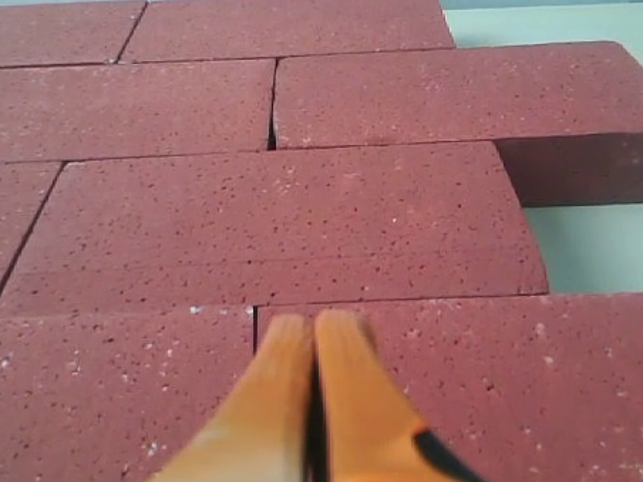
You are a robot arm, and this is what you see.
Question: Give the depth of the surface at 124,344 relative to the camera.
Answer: It's about 11.1 inches away.

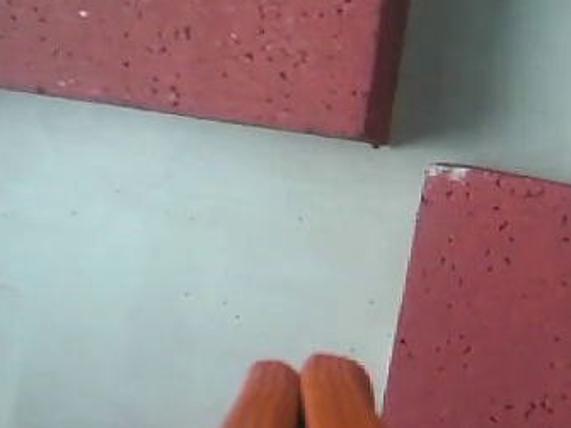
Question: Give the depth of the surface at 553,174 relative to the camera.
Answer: It's about 10.1 inches away.

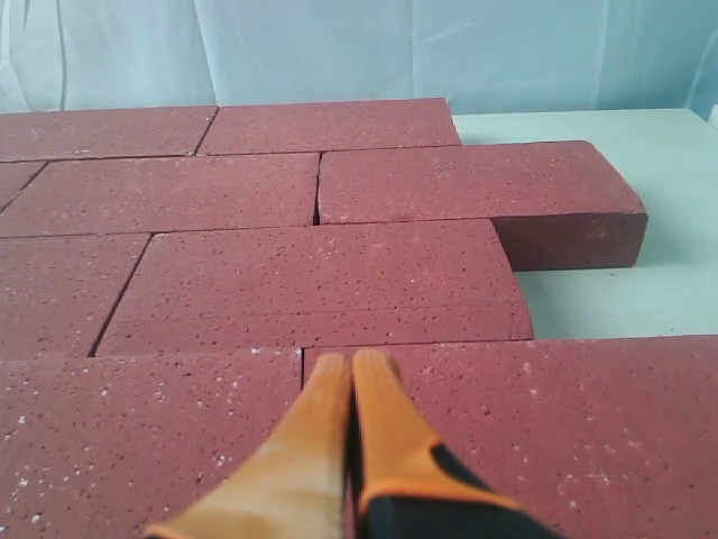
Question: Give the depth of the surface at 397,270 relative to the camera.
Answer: It's about 13.6 inches away.

